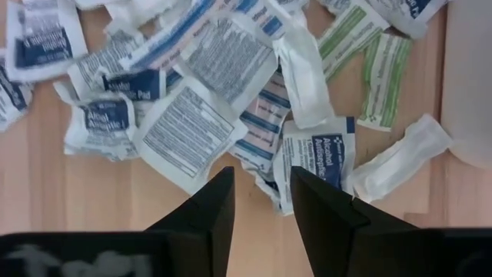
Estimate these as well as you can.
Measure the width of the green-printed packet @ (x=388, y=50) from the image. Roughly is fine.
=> 21 millimetres
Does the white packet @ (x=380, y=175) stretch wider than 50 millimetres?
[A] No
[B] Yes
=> [A]
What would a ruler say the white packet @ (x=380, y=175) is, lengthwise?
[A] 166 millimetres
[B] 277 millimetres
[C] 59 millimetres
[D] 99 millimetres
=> [C]
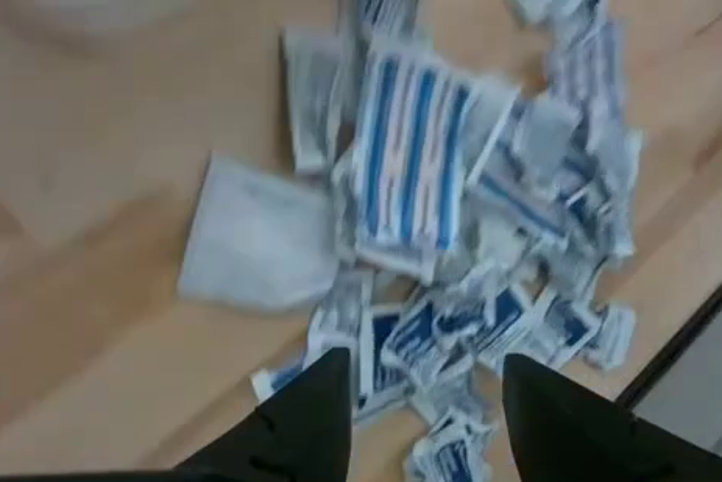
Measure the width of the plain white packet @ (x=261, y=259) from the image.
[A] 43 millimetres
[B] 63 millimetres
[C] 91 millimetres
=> [B]
